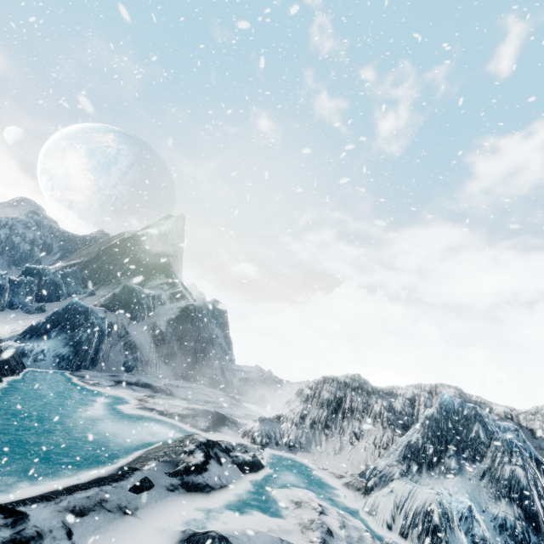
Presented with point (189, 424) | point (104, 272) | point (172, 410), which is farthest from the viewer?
point (104, 272)

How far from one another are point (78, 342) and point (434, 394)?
30.0 meters

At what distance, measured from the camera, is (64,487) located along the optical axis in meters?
7.04

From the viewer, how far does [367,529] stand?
364 inches

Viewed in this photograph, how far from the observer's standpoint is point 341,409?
1836 centimetres

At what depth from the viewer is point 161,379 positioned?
91.0 feet

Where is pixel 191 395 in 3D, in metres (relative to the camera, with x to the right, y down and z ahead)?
(-7.54, 11.60, 25.52)

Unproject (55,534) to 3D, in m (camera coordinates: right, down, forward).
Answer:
(-4.21, 5.10, 5.29)

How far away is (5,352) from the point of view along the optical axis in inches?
702

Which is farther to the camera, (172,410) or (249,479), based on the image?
(172,410)

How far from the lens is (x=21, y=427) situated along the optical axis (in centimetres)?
1064

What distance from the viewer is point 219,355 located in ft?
132

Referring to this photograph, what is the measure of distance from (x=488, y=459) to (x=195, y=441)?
13549mm

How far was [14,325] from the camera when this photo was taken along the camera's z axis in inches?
1072

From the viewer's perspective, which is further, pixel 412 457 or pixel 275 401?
pixel 275 401

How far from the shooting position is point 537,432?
14.9m

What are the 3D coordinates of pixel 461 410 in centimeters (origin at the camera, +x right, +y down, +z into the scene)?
(1079, 785, 1545)

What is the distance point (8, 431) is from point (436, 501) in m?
15.4

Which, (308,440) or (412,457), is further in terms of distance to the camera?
(308,440)

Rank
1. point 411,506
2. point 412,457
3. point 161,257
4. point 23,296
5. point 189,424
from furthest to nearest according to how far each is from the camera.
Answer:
point 161,257
point 23,296
point 189,424
point 412,457
point 411,506

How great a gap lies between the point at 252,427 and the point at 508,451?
41.7 feet

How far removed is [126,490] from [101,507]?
96cm

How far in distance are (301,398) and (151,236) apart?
51.5 meters
